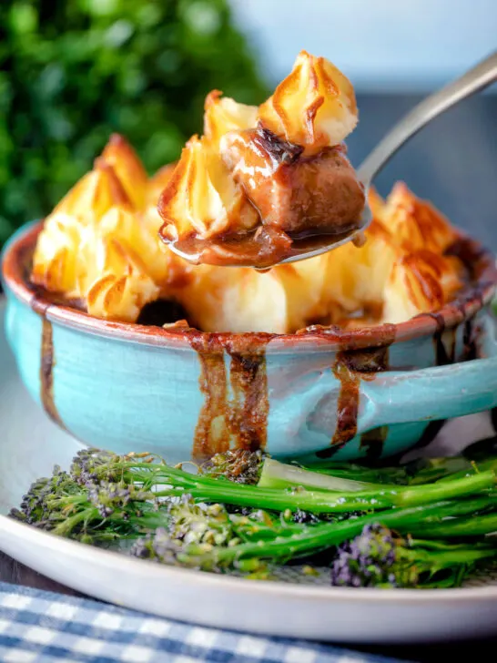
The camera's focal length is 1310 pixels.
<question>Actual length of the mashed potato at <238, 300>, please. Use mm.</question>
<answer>117 mm</answer>
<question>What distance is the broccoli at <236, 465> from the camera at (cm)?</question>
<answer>33.4 cm</answer>
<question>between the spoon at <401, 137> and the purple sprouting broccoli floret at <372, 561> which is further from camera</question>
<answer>the spoon</answer>
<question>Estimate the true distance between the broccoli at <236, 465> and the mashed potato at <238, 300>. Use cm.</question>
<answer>4.5 cm</answer>
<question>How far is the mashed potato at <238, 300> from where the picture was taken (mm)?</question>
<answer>349 mm</answer>
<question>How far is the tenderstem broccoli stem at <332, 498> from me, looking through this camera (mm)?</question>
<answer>319 mm</answer>
